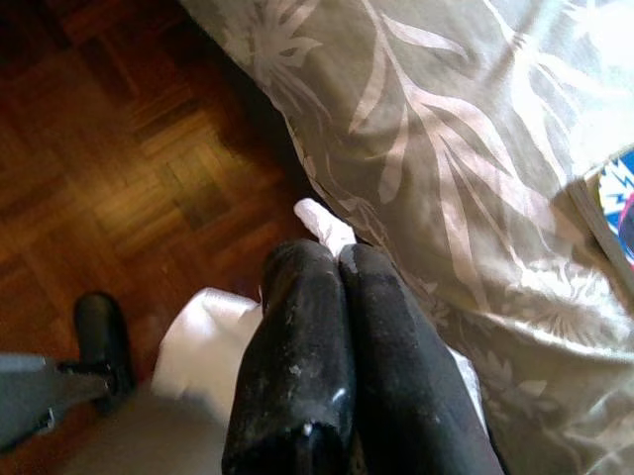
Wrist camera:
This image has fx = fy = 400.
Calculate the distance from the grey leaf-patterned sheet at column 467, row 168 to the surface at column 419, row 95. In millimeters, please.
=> 66 millimeters or so.
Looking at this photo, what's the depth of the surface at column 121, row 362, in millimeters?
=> 635 millimeters from the camera.
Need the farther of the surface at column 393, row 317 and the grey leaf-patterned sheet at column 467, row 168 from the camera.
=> The grey leaf-patterned sheet at column 467, row 168 is the more distant one.
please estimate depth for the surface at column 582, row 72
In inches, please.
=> About 11.8 inches from the camera.
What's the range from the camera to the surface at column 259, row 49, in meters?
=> Estimated at 0.321 meters.
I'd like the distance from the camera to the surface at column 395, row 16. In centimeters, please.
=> Looks like 29.8 centimeters.
